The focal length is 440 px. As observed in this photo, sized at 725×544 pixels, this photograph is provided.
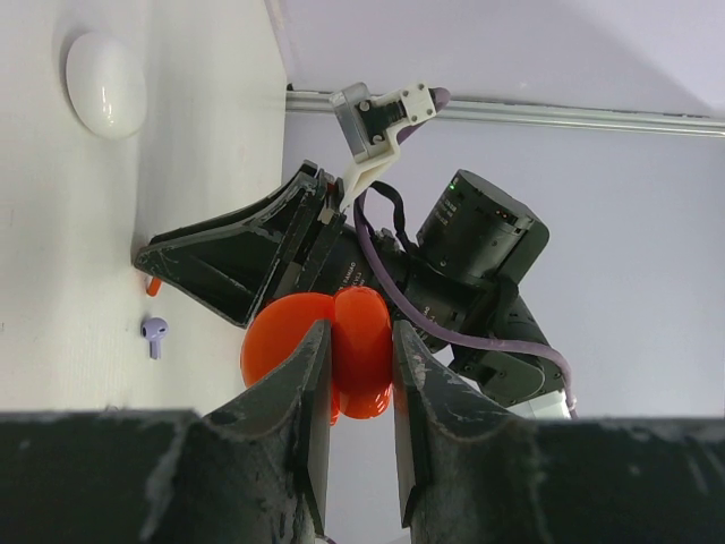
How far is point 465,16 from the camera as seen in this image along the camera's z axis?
2.028 feet

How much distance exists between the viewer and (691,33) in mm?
631

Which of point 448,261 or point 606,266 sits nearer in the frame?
point 448,261

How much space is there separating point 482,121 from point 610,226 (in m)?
0.333

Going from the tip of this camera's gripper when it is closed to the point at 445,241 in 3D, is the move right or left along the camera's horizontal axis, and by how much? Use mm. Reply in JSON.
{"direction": "right", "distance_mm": 49}

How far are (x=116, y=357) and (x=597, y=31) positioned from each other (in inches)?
28.79

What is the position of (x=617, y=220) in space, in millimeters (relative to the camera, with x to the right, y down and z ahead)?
(503, -103, 888)

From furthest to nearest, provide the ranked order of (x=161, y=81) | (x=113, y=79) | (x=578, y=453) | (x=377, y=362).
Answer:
(x=161, y=81)
(x=113, y=79)
(x=377, y=362)
(x=578, y=453)

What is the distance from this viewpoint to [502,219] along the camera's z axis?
257 millimetres

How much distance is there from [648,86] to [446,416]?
3.060 feet

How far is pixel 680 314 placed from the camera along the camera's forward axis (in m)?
0.886

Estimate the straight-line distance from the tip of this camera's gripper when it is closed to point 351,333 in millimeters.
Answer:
10

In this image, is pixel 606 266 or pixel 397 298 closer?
pixel 397 298

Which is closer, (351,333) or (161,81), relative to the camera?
(351,333)

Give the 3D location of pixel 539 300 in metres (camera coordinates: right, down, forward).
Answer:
(0.337, 0.059, 0.874)

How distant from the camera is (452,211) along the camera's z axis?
0.266 metres

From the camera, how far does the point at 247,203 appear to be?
21.94 inches

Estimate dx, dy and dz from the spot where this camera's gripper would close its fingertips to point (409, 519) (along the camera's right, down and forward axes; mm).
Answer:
(12, 39, -46)

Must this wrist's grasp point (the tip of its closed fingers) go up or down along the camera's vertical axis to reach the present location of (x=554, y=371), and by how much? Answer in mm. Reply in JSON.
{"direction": "down", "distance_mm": 50}

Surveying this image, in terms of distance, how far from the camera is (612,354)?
0.876 m

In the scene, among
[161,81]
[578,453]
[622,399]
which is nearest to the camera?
[578,453]

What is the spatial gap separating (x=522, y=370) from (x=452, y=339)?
0.060 meters

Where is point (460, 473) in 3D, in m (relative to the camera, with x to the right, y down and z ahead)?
(0.011, 0.025, 0.053)

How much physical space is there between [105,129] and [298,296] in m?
0.142

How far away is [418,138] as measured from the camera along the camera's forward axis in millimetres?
875

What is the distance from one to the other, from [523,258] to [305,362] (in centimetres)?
21.0

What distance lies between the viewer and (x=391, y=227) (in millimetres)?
863
